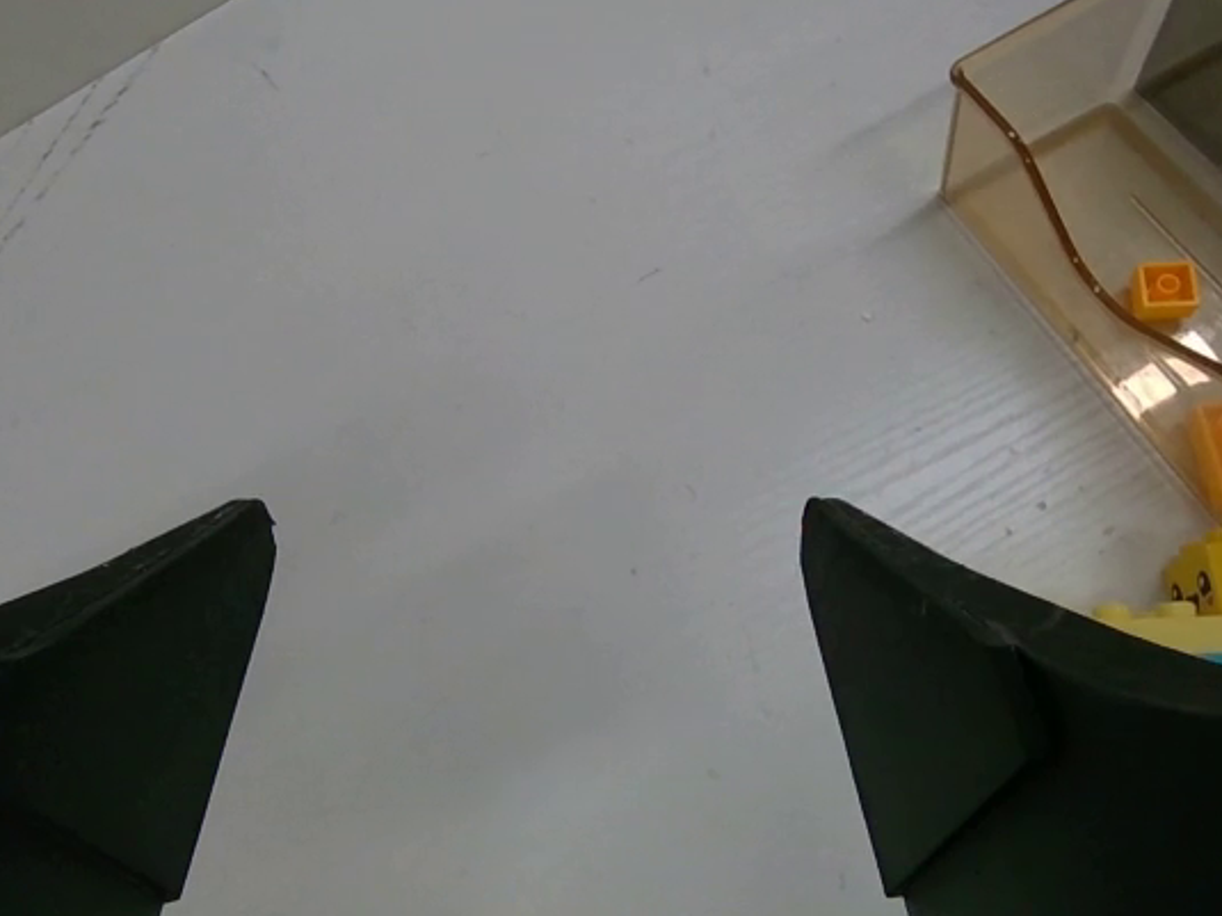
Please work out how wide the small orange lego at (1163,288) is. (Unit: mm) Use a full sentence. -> Measured across, the small orange lego at (1163,288) comes to 21 mm.
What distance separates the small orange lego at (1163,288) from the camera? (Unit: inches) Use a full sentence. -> The depth of the small orange lego at (1163,288) is 11.1 in.
